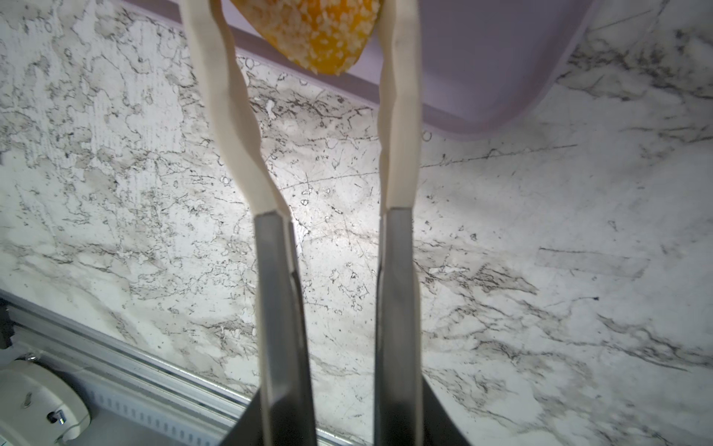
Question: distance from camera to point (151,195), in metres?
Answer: 0.188 m

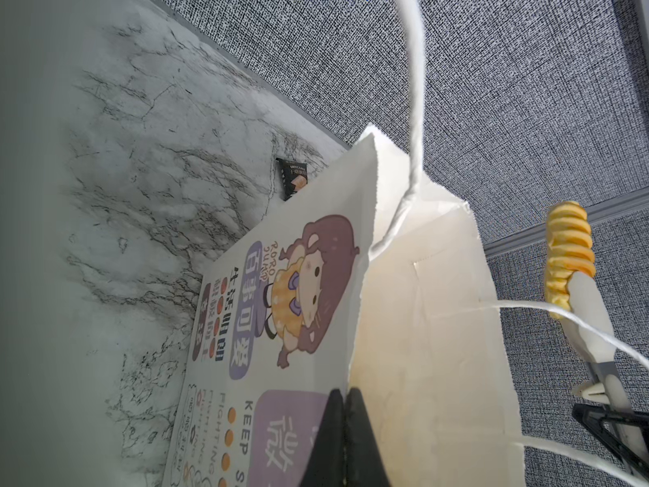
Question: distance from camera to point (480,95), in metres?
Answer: 0.510 m

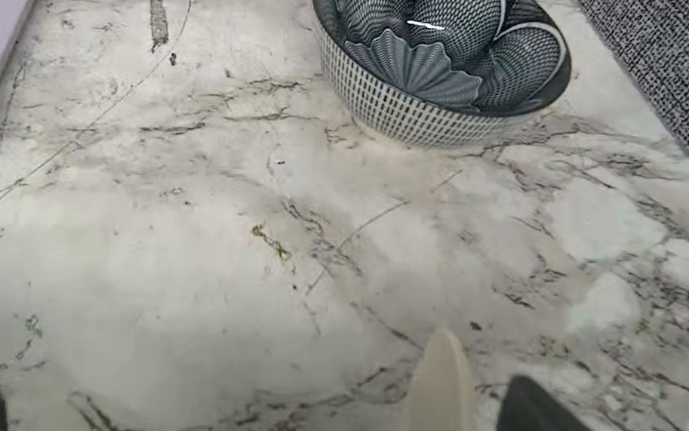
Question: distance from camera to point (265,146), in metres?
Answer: 0.234 m

